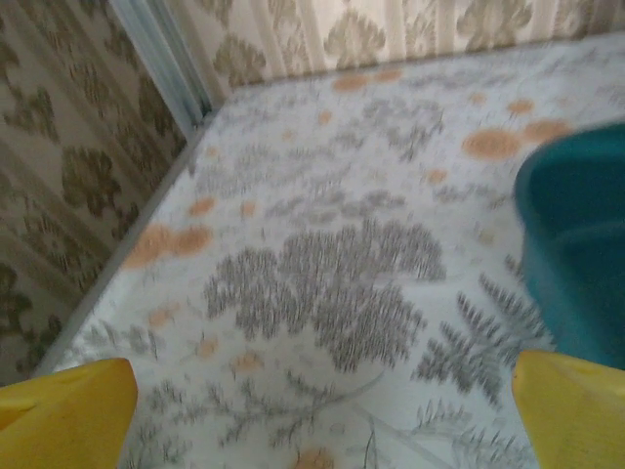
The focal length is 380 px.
- the point at x=232, y=335 depth from viewpoint: 23 cm
- the point at x=254, y=214 distance from viewpoint: 30 cm
- estimated 3D distance, the point at x=338, y=294 to the point at x=96, y=91: 33 cm
- distant one of the point at x=338, y=294, the point at x=152, y=155: the point at x=152, y=155
- depth to the point at x=121, y=99: 40 cm
